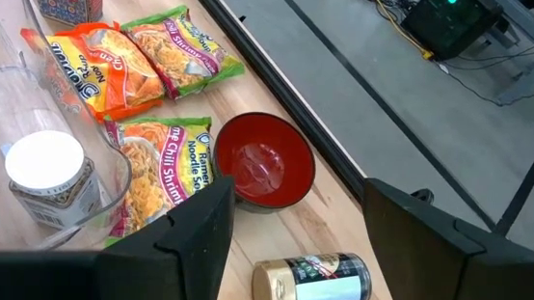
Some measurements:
Q1. You're trying to reach the red bowl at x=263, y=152. Move left or right?
A1. Going by the photo, left.

Q2. L/R offset to the jar at x=49, y=168 from the tips (millimeters)?
A2. Approximately 162 mm left.

Q3. How far does the arm still need to advance before the fingertips are even with the red bowl (millimeters)?
A3. Still 247 mm.

